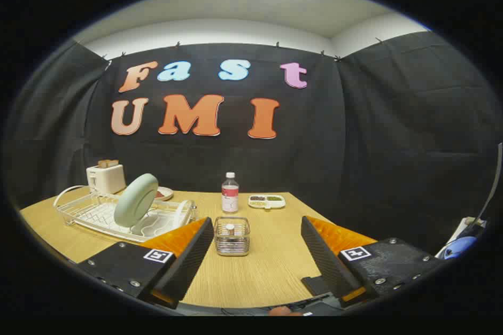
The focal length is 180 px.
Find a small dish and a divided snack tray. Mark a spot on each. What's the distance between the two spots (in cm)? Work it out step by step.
Small dish: at (164, 193), depth: about 72.6 cm
Divided snack tray: at (267, 201), depth: about 70.7 cm
Offset in the image plane: about 46.6 cm
Depth offset = 72.6 - 70.7 = 1.9 cm
Distance = sqrt(offset in the image plane^2 + depth offset^2) = sqrt(46.6^2 + 1.9^2) = 46.6 cm
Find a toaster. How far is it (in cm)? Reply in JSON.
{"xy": [106, 176], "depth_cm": 56.6}
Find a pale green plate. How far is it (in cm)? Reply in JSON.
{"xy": [135, 201], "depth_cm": 29.2}
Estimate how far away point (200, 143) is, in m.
0.888
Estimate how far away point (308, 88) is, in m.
0.959
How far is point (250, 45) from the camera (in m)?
0.933
